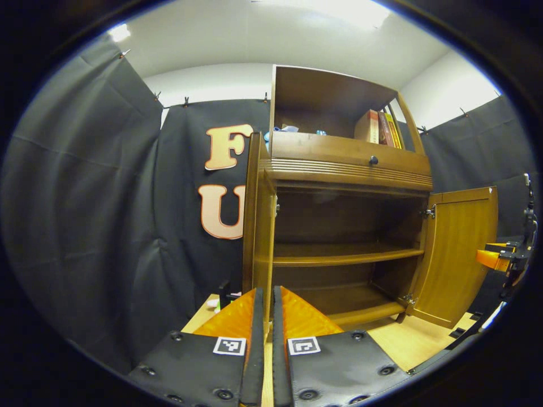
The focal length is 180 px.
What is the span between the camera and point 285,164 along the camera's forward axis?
42.2 cm

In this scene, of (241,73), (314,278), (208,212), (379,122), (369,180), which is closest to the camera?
(369,180)

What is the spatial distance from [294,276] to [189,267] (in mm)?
595

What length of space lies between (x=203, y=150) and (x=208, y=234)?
54.3 cm

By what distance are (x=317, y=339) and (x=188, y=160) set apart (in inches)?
42.58

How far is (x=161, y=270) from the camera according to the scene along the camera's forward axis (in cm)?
77.5

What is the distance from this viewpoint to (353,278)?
79.1 cm

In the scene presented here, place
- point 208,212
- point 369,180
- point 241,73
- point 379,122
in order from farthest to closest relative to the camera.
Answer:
point 241,73, point 208,212, point 379,122, point 369,180

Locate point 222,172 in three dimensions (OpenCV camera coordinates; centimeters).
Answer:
(-26.0, -19.1, 92.5)

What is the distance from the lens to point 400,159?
44.8 centimetres

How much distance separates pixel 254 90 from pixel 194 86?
1.801 feet

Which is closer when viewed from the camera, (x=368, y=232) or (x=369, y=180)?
(x=369, y=180)

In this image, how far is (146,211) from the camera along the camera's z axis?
771 mm

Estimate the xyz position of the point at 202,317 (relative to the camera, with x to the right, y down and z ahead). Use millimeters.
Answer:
(-284, 539, 567)

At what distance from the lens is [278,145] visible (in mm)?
431

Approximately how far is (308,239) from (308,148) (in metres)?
0.492

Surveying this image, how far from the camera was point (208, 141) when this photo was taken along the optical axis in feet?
3.120

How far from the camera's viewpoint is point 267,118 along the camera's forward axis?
0.971m

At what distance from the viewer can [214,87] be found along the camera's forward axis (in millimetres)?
1121

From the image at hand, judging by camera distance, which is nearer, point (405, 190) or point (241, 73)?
point (405, 190)

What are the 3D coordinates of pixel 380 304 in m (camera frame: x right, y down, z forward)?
(0.466, 0.482, 0.543)

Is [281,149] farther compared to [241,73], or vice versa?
[241,73]

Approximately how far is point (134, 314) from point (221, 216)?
779 mm
